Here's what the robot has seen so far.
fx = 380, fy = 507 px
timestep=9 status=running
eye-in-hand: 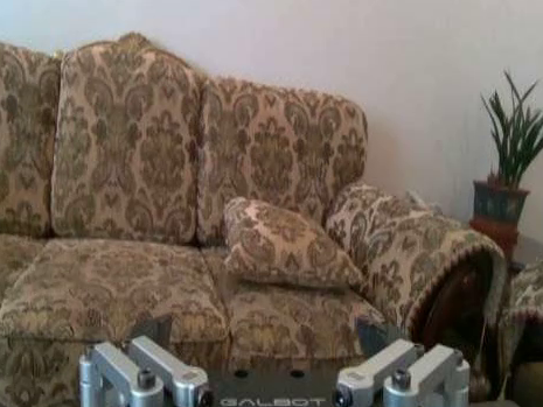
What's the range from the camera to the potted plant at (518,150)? 2.04 m
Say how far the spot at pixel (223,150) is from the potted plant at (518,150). 1.55 m
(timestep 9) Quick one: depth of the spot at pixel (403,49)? 2.05 m
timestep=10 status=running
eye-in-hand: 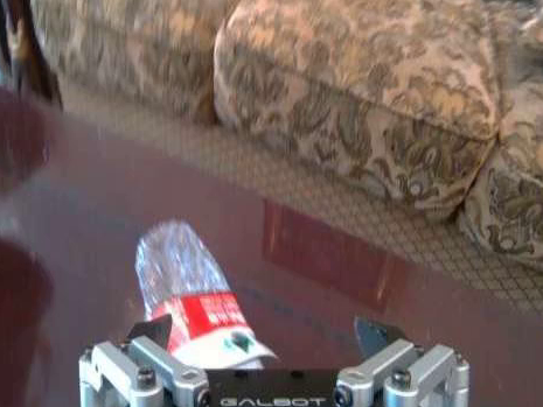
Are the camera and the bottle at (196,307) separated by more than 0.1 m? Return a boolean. true
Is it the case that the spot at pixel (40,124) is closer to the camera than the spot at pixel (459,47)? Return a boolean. true
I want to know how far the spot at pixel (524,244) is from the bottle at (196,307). 0.67 m
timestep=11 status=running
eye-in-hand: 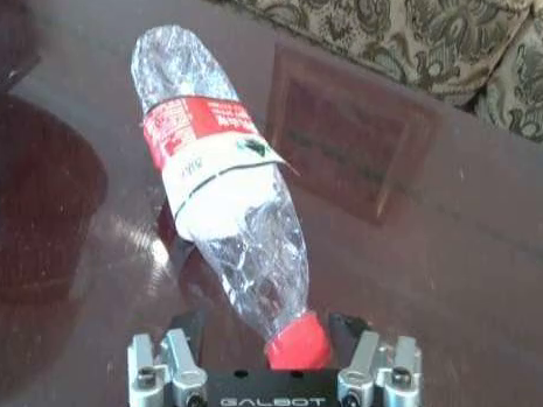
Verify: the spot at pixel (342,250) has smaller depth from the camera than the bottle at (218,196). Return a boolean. false
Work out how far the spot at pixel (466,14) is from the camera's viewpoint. 0.63 m
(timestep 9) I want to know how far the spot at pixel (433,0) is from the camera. 2.07 m
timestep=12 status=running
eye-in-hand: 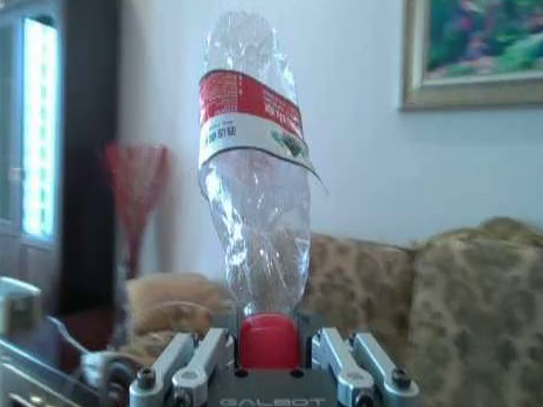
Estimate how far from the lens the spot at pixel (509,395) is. 1.17 m
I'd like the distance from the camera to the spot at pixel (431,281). 1.34 m
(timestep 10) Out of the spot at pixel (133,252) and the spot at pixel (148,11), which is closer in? the spot at pixel (133,252)
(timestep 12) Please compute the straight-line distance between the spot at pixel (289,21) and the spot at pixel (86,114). 1.30 m
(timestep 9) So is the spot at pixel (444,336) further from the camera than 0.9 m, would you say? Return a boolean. true
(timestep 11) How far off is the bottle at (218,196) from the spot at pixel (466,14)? 0.59 m
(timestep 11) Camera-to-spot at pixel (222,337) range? 0.23 m
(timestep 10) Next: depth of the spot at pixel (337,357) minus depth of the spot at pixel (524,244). -0.37 m
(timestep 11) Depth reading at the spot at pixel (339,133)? 0.34 m
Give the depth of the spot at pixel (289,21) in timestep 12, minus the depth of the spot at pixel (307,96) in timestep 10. 1.15 m
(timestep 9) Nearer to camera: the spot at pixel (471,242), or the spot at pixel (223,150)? the spot at pixel (471,242)
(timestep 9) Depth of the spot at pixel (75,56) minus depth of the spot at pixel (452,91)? -0.84 m
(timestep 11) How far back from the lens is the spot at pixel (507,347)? 0.26 m
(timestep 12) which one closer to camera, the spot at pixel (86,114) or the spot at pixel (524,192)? the spot at pixel (524,192)
